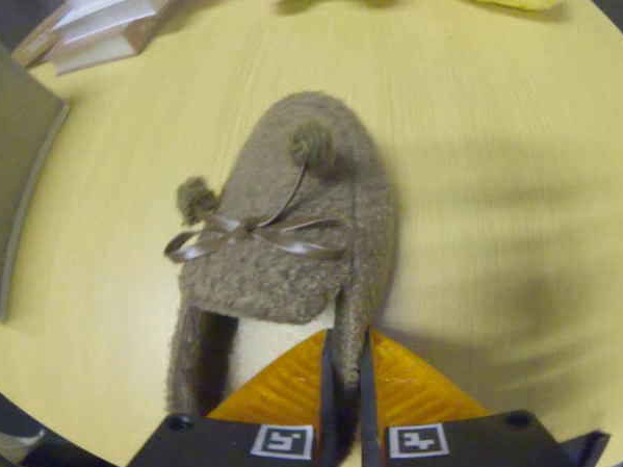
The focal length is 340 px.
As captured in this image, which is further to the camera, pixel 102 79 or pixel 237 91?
pixel 102 79

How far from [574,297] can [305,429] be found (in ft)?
0.63

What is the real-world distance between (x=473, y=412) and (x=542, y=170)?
0.20m

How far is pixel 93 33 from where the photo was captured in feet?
0.92

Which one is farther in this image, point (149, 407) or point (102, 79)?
point (102, 79)

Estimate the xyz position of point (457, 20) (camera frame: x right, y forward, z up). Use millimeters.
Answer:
(135, 244, 234)

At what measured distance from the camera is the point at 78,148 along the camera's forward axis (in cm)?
29.2

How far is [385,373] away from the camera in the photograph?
0.11 metres

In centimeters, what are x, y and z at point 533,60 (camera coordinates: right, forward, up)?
(19.3, 21.7, 17.3)

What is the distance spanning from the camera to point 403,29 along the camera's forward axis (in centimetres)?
25.2

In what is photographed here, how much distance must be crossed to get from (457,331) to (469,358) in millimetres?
21

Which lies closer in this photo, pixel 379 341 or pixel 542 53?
pixel 379 341

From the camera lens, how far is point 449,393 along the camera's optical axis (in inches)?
3.71

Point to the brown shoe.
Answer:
(292, 233)

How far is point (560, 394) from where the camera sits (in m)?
0.15

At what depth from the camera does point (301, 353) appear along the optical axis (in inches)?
5.22

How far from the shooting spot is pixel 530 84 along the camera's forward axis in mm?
212

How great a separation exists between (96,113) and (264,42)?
0.21 m

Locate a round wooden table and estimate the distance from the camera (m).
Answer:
(511, 160), 0.202 m
